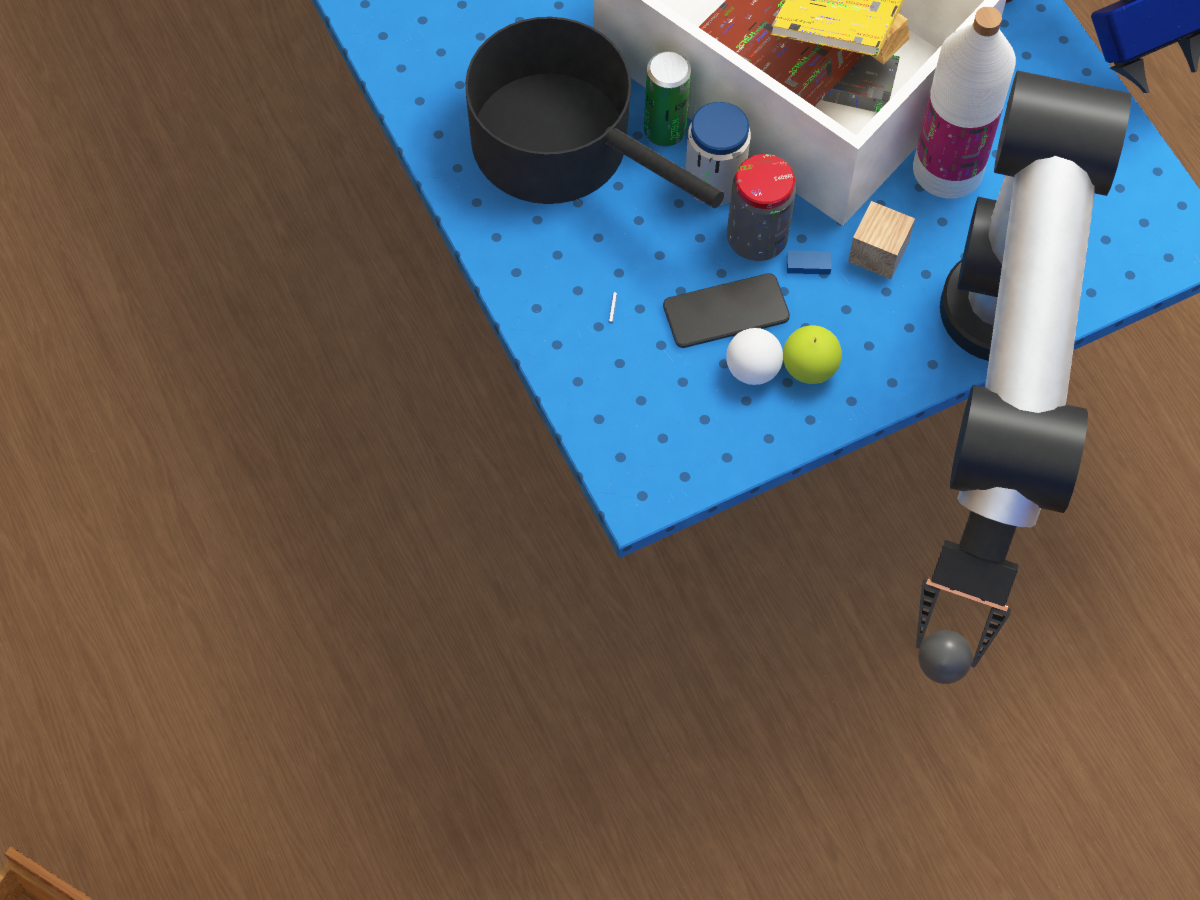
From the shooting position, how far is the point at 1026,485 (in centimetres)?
240.5

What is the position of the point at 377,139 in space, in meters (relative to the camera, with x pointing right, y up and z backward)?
(-0.347, 0.485, -3.720)

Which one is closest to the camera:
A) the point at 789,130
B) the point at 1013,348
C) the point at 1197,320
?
the point at 1013,348

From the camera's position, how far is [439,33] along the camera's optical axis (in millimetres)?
3038

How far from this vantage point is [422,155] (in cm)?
295.6

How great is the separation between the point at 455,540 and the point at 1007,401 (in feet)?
3.92

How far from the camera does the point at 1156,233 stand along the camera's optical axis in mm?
2921

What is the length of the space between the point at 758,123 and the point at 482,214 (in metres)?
0.35

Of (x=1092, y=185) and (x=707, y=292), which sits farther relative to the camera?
(x=707, y=292)

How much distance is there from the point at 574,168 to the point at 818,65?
32.7 centimetres

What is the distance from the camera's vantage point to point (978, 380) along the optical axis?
9.277 ft

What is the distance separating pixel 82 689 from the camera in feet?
10.87

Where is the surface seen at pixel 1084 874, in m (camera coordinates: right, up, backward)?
(0.654, -0.573, -3.216)

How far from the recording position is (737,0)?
2988 millimetres

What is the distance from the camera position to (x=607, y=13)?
2.94 meters

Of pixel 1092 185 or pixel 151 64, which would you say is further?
pixel 151 64

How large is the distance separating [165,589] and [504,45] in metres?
0.97
